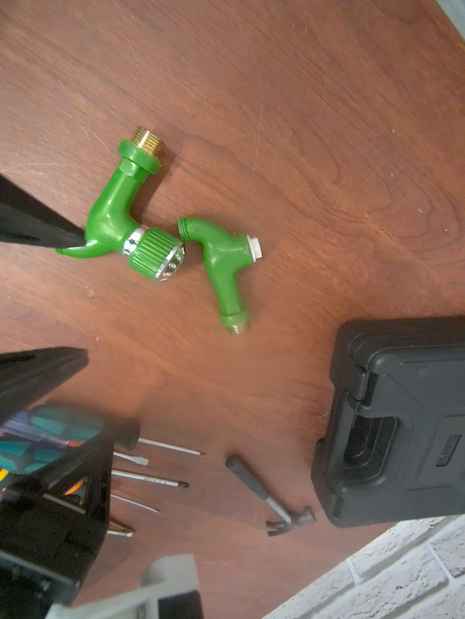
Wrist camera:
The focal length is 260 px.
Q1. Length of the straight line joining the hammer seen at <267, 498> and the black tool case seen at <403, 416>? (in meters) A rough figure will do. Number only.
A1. 0.22

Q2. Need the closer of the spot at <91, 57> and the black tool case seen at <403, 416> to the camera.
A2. spot at <91, 57>

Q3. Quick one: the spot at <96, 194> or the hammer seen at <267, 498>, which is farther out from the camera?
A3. hammer seen at <267, 498>

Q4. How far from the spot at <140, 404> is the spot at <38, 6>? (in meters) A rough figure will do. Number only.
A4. 0.32

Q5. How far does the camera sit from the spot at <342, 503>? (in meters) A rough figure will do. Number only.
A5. 0.28

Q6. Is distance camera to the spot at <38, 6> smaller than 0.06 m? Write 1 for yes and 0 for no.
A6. 0

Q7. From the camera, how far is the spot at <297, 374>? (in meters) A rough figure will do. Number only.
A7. 0.29

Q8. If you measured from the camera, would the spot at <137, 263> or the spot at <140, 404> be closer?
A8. spot at <137, 263>

